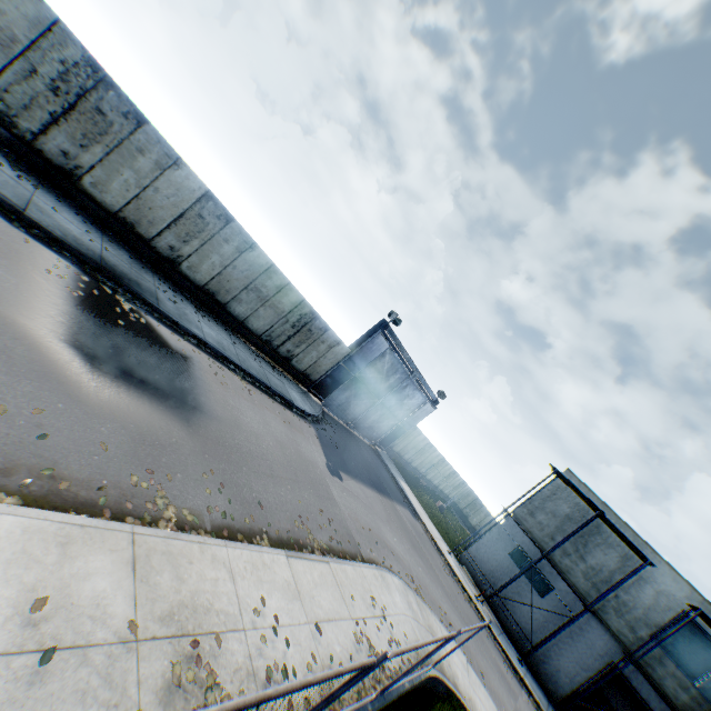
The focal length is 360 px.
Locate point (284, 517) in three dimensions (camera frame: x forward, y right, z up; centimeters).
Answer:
(923, -183, -420)

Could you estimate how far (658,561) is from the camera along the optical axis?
20.9 m

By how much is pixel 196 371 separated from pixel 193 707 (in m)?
8.03

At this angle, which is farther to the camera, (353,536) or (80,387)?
(353,536)

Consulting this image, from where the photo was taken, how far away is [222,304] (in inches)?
597

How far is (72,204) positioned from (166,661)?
1230 centimetres

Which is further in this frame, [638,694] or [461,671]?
[638,694]

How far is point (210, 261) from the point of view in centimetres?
1385

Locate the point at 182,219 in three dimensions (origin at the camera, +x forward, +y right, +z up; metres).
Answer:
(12.54, -6.09, 4.80)

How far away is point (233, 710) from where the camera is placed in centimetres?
215

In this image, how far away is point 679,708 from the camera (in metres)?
17.9

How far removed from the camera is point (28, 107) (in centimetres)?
933

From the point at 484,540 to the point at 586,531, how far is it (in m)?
6.42

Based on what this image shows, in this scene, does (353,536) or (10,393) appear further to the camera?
(353,536)

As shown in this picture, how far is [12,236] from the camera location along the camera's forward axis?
301 inches

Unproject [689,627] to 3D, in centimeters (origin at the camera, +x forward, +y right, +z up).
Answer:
(1925, 1808, -1471)

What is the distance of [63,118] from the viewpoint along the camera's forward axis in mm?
9742

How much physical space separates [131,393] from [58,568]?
13.2ft

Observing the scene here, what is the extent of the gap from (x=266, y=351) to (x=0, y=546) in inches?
560

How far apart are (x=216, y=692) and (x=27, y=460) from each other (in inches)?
151

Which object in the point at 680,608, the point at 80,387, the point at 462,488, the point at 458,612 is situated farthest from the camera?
the point at 462,488

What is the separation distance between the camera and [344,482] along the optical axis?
15.5 meters

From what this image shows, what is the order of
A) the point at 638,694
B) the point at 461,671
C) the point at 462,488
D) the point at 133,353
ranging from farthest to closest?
the point at 462,488, the point at 638,694, the point at 461,671, the point at 133,353
